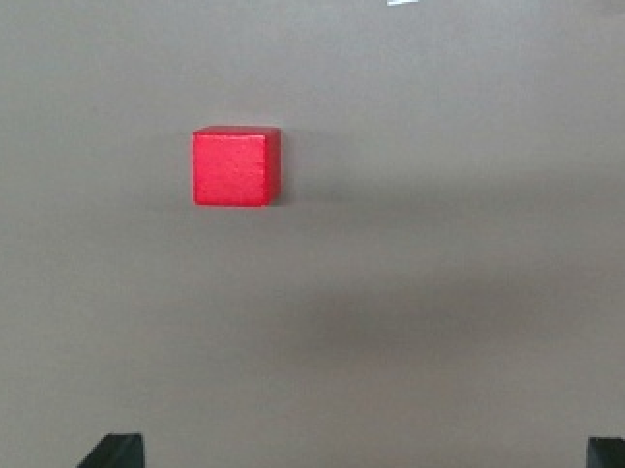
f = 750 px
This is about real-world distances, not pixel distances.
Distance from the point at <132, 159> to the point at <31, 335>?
6.1 inches.
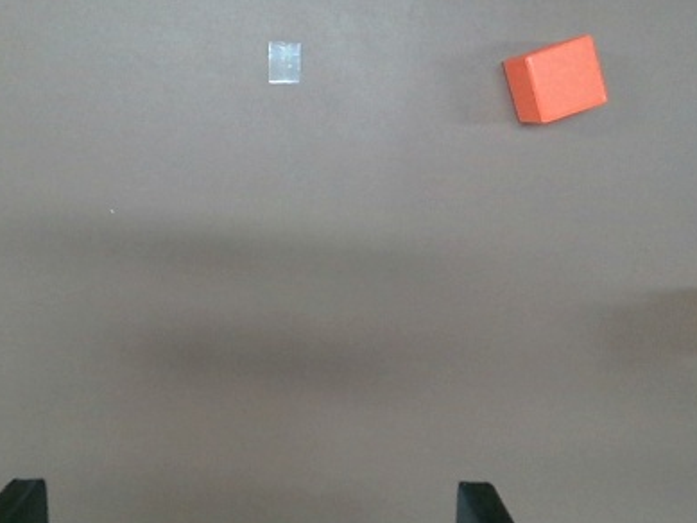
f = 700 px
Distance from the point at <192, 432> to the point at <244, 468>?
2.1 inches.
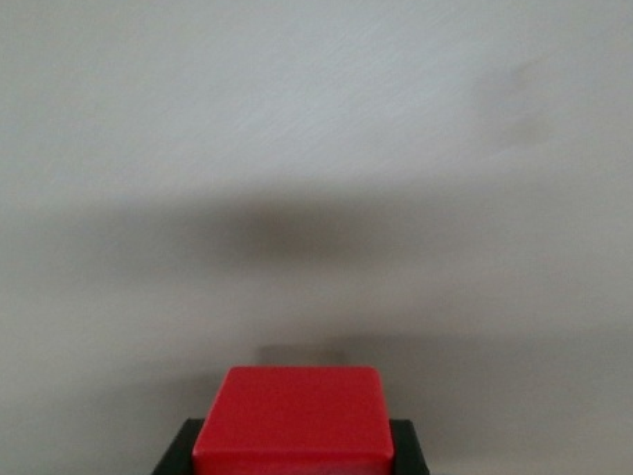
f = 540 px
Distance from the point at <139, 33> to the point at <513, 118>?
5.3 inches.
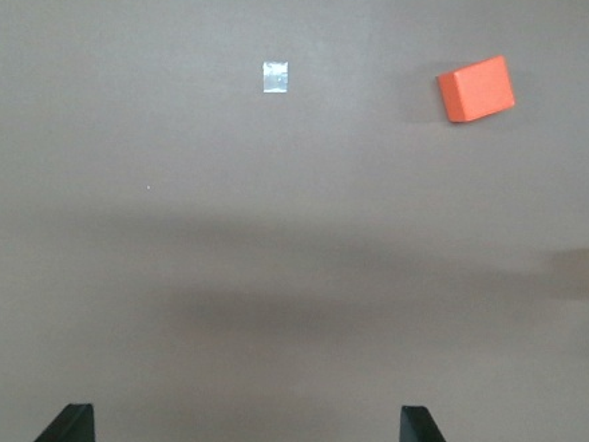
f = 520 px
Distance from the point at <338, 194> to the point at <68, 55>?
12.0 inches.
